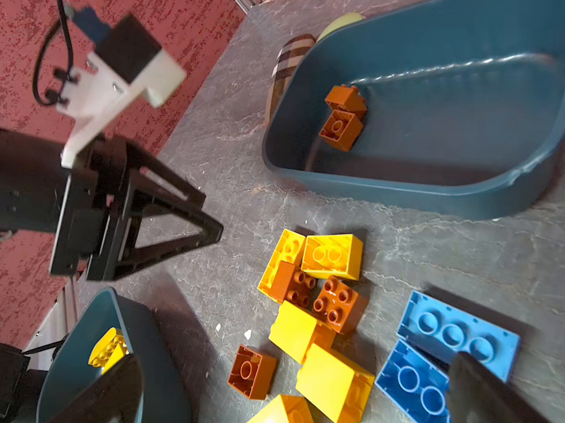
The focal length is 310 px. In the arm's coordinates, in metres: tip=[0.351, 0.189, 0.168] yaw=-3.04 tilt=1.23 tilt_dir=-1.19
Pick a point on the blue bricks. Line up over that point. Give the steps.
Blue bricks: pixel (457, 334)
Going straight down, the gripper lands at: (430, 411)
Offset right in the picture ≈ 0.024 m
Offset up in the picture ≈ 0.038 m
Picture right, in the arm's axes = (cos(yaw), sin(yaw)) = (cos(-3.04), sin(-3.04)) = (-0.995, -0.101)
Picture up, in the arm's axes = (-sin(yaw), cos(yaw)) = (0.101, -0.995)
Move = offset right * picture right + offset up * picture up = 0.024 * (-0.995, -0.101) + 0.038 * (0.101, -0.995) = (-0.020, -0.040) m
New position = tip + move = (0.351, 0.189) + (-0.020, -0.040) = (0.331, 0.149) m
Length of the move = sqrt((-0.020)^2 + (-0.040)^2) = 0.045 m
Lined up before moving (within 0.02 m)? 0.045 >= 0.02, so no
